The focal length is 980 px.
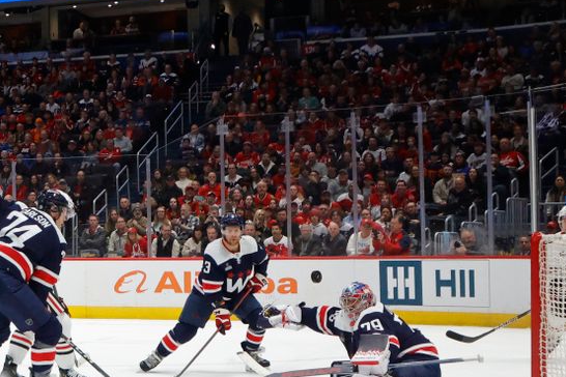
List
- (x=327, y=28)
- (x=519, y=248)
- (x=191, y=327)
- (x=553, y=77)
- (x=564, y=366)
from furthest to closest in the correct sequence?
(x=327, y=28)
(x=553, y=77)
(x=519, y=248)
(x=191, y=327)
(x=564, y=366)

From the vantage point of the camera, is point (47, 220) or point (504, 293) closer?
point (47, 220)

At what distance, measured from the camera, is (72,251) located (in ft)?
38.0

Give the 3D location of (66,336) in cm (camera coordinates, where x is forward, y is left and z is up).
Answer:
(622, 136, -93)

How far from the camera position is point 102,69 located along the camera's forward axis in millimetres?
19661

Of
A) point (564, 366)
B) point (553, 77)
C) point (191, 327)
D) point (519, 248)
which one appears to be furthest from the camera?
point (553, 77)

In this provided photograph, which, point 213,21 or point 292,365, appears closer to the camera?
point 292,365

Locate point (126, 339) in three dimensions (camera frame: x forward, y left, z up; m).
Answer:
(9.25, 1.46, -1.41)

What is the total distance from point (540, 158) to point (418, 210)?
4.51 feet

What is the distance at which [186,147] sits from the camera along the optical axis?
11198 millimetres

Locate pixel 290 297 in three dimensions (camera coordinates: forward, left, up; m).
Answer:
(10.64, -0.08, -1.19)

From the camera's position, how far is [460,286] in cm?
978

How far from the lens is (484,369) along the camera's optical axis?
6764 millimetres

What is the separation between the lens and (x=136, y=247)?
11405mm

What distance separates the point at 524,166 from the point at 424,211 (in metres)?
1.12

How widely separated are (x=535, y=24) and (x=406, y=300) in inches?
302

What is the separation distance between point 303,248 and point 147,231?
1930 mm

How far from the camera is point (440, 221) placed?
32.0 ft

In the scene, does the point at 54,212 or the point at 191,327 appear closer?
the point at 54,212

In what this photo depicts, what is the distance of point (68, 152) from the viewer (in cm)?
1640

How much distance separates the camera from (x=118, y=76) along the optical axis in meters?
18.9

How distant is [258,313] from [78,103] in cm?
1211

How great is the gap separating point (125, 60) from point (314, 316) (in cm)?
1483
